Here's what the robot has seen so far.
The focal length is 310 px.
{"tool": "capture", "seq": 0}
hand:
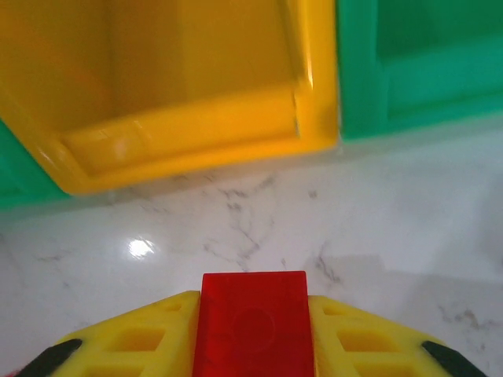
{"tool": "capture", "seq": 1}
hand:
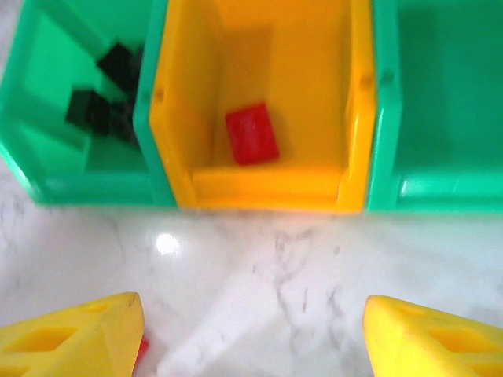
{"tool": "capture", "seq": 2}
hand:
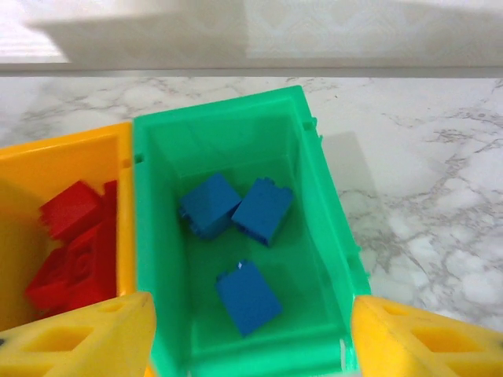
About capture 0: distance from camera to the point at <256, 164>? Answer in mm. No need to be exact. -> 158 millimetres
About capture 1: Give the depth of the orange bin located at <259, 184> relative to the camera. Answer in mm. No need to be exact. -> 190 millimetres
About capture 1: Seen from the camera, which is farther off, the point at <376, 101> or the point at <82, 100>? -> The point at <82, 100>
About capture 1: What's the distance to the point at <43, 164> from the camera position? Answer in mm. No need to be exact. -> 234 millimetres
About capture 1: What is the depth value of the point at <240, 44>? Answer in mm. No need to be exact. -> 267 millimetres
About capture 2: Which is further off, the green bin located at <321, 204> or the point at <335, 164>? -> The point at <335, 164>
